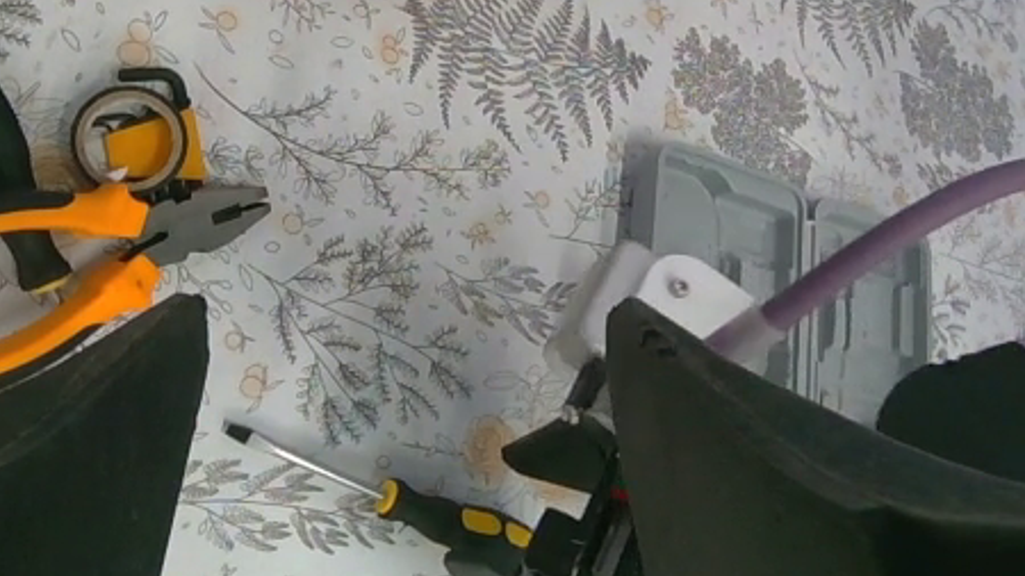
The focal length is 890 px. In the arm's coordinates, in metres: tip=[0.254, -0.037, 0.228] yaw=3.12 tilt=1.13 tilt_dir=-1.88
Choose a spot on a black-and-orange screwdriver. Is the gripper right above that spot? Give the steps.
Black-and-orange screwdriver: at (472, 531)
Going straight down, the gripper lands at: (121, 335)
Gap right in the picture ≈ 0.145 m
Gap up in the picture ≈ -0.082 m
Picture right, in the arm's axes = (cos(yaw), sin(yaw)) = (cos(3.12), sin(3.12)) = (-1.000, 0.022)
Picture up, in the arm's axes = (-sin(yaw), cos(yaw)) = (-0.022, -1.000)
Move = gap right × picture right + gap up × picture up = 0.145 × (-1.000, 0.022) + (-0.082) × (-0.022, -1.000) = (-0.143, 0.085) m
New position = tip + move = (0.254, -0.037) + (-0.143, 0.085) = (0.111, 0.048) m
Length of the move = √((-0.143)² + 0.085²) = 0.166 m
Lined up (within 0.02 m)? 0.166 ≥ 0.02, so no
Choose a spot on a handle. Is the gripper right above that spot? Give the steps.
Handle: at (103, 212)
Going straight down, the gripper lands at: (121, 335)
Gap right in the picture ≈ -0.015 m
Gap up in the picture ≈ 0.042 m
Picture right, in the arm's axes = (cos(yaw), sin(yaw)) = (cos(3.12), sin(3.12)) = (-1.000, 0.022)
Picture up, in the arm's axes = (-sin(yaw), cos(yaw)) = (-0.022, -1.000)
Move = gap right × picture right + gap up × picture up = -0.015 × (-1.000, 0.022) + 0.042 × (-0.022, -1.000) = (0.014, -0.042) m
New position = tip + move = (0.254, -0.037) + (0.014, -0.042) = (0.268, -0.079) m
Length of the move = √(0.014² + (-0.042)²) = 0.044 m
Lined up (within 0.02 m)? 0.044 ≥ 0.02, so no
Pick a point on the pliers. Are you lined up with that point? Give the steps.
Pliers: at (199, 224)
Going straight down, the gripper lands at: (121, 335)
Gap right in the picture ≈ 0.023 m
Gap up in the picture ≈ 0.042 m
Picture right, in the arm's axes = (cos(yaw), sin(yaw)) = (cos(3.12), sin(3.12)) = (-1.000, 0.022)
Picture up, in the arm's axes = (-sin(yaw), cos(yaw)) = (-0.022, -1.000)
Move = gap right × picture right + gap up × picture up = 0.023 × (-1.000, 0.022) + 0.042 × (-0.022, -1.000) = (-0.024, -0.041) m
New position = tip + move = (0.254, -0.037) + (-0.024, -0.041) = (0.230, -0.078) m
Length of the move = √((-0.024)² + (-0.041)²) = 0.048 m
Lined up (within 0.02 m)? 0.048 ≥ 0.02, so no
